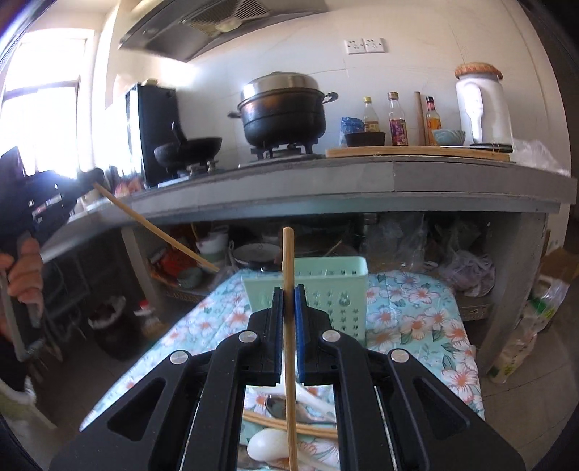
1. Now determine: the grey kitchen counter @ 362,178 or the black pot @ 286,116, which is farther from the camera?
black pot
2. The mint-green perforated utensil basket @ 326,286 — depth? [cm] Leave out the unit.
29.4
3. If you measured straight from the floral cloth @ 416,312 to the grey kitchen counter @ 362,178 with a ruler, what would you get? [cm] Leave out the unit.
27.7
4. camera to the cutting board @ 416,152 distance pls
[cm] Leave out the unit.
35.7
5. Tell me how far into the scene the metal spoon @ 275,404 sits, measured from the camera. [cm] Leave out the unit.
22.8
